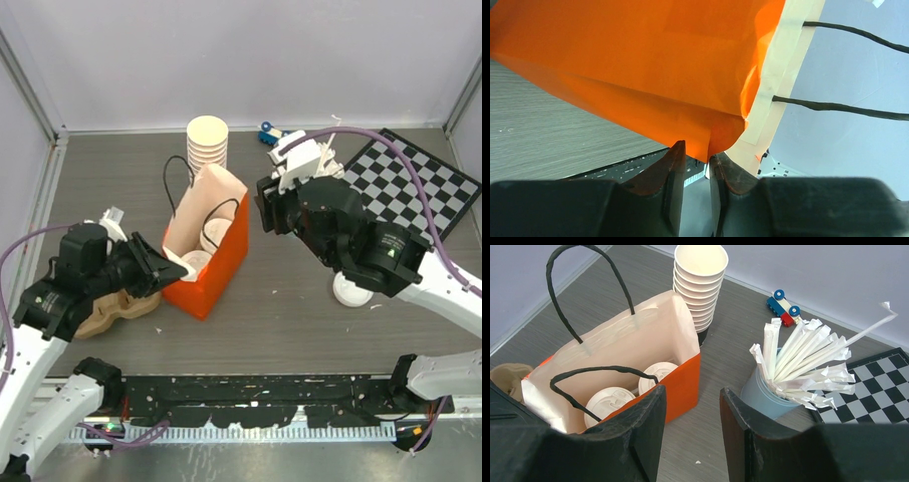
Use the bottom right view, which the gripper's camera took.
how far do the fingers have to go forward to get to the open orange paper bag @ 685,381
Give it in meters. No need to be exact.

roughly 0.10 m

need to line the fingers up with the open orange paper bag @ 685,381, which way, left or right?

left

